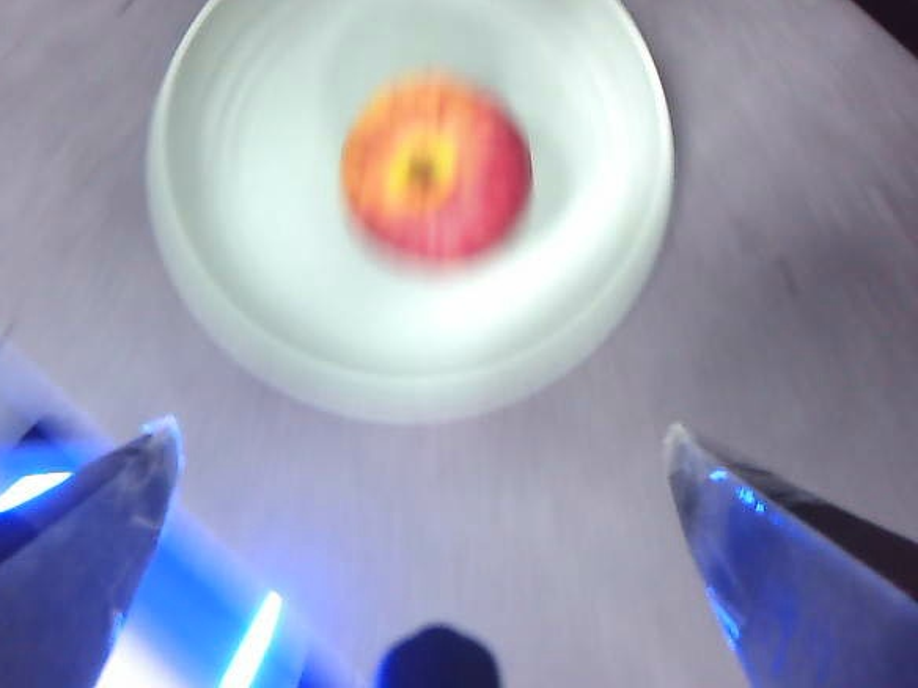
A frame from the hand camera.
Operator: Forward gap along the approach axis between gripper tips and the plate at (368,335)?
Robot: 15.5 cm.
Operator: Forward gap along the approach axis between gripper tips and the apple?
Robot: 11.9 cm.
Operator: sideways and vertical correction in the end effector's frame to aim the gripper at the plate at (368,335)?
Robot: Left by 2.4 cm / down by 4.4 cm.
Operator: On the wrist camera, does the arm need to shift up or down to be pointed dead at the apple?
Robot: Up.
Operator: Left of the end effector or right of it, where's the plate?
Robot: Left.
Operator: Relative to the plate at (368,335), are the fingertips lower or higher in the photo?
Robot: Lower.
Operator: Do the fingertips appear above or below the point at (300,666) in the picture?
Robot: Above.
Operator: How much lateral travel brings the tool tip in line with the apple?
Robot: Right by 0.3 cm.
